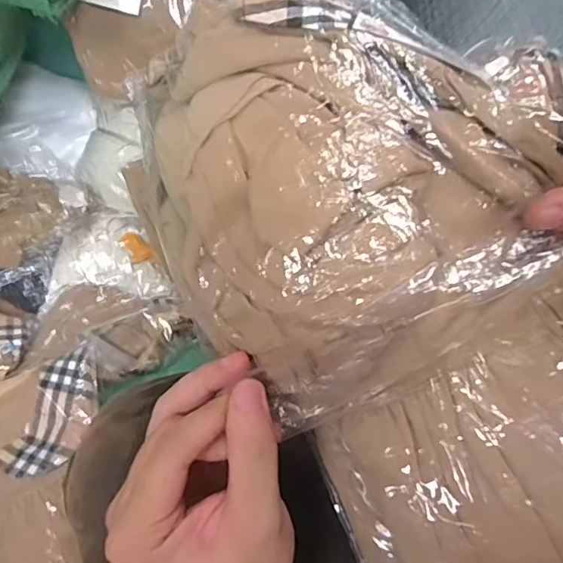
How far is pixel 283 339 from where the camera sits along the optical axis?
0.815ft

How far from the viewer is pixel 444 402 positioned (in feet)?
0.833

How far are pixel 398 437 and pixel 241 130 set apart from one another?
0.171 meters

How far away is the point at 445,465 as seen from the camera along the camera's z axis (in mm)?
246

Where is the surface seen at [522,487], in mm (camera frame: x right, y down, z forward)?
(109, 93, 236)

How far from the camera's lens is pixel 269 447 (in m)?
0.241

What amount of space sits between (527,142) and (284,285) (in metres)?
0.139

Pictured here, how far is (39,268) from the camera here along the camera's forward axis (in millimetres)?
751

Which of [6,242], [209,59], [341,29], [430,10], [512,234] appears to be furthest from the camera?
[6,242]

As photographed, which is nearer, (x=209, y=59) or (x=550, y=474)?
(x=550, y=474)

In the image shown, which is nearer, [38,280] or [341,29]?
[341,29]

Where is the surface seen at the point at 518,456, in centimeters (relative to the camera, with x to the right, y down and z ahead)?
(10.9, 8.0, 24.0)

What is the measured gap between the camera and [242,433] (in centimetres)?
23.6

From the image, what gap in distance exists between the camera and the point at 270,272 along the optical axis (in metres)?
0.243

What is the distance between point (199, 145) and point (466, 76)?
0.140m

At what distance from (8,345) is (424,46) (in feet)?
2.026

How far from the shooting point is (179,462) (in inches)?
9.27

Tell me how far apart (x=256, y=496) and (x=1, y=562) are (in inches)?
14.50

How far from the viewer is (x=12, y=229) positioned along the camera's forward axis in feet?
2.313

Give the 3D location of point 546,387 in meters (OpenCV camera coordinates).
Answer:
(0.128, 0.050, 0.248)

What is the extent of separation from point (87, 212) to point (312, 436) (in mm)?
581

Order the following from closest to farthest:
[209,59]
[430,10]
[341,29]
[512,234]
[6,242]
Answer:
[512,234]
[341,29]
[209,59]
[430,10]
[6,242]

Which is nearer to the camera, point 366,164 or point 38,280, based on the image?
point 366,164
